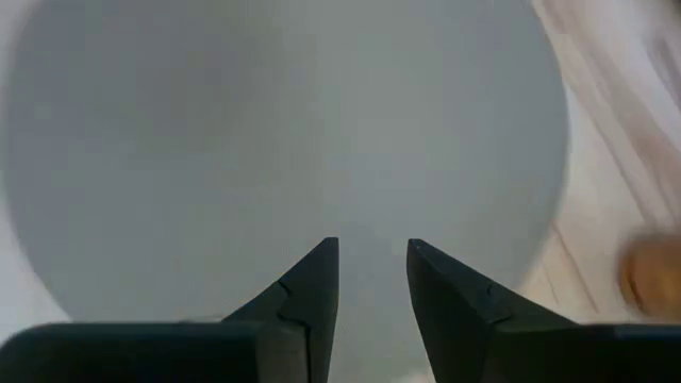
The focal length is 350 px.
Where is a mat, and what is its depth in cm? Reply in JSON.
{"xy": [266, 138], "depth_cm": 24.6}
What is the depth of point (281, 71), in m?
0.260
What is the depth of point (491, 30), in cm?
26.2
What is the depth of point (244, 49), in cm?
26.6
